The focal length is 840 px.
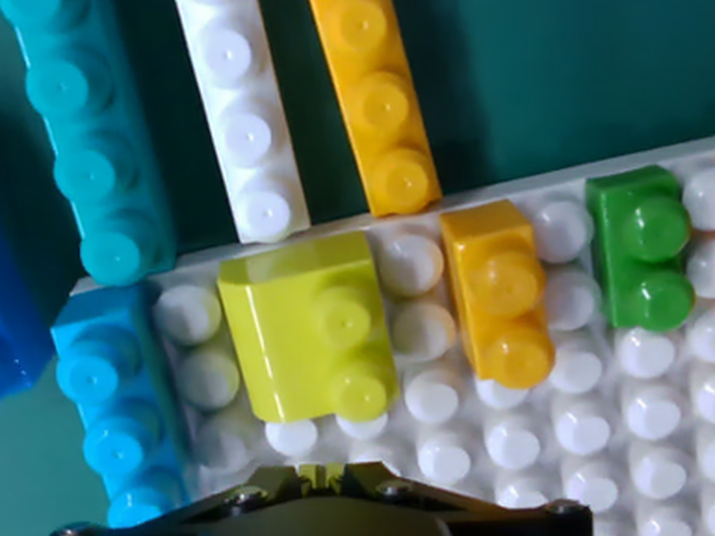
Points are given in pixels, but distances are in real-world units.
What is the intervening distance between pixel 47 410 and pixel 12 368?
6.5 centimetres

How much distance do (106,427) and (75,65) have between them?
133mm

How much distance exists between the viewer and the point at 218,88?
325 millimetres

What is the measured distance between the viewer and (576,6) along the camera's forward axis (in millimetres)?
363

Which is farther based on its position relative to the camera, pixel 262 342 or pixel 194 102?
pixel 194 102

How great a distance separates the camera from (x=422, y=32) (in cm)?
36.0

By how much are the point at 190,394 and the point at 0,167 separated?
0.419 feet

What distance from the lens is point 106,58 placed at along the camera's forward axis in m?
0.31

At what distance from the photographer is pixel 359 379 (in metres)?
0.32

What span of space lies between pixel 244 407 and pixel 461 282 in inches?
4.38

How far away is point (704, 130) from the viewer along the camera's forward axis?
38.5 cm

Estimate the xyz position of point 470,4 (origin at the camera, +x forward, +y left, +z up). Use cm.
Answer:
(35.9, -4.8, 11.2)

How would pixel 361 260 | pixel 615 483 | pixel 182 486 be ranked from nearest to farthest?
pixel 361 260 < pixel 182 486 < pixel 615 483

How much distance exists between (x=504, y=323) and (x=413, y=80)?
11.5 centimetres

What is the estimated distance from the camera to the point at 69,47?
0.985ft

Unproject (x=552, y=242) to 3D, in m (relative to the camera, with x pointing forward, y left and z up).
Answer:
(0.353, -0.081, 0.011)

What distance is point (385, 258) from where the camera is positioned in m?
0.35

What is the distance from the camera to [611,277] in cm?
35.7

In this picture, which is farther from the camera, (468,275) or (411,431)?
(411,431)

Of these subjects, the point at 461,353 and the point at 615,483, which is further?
the point at 615,483

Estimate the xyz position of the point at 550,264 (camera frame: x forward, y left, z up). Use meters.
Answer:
(0.362, -0.083, 0.002)

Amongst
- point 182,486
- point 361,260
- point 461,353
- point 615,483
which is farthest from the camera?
point 615,483

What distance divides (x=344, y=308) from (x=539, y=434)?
5.20 inches
